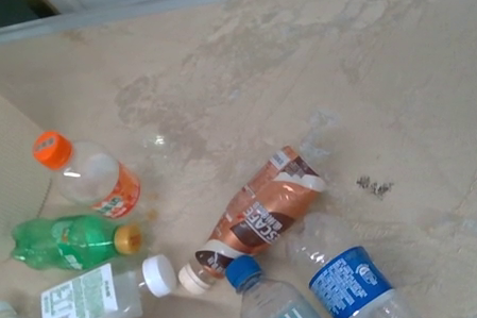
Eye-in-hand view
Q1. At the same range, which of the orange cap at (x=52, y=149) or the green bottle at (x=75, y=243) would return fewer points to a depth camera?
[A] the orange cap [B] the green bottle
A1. [A] the orange cap

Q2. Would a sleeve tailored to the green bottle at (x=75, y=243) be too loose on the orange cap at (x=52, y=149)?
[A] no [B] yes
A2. [B] yes

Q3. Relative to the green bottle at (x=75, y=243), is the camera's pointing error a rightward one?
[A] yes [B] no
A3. [A] yes

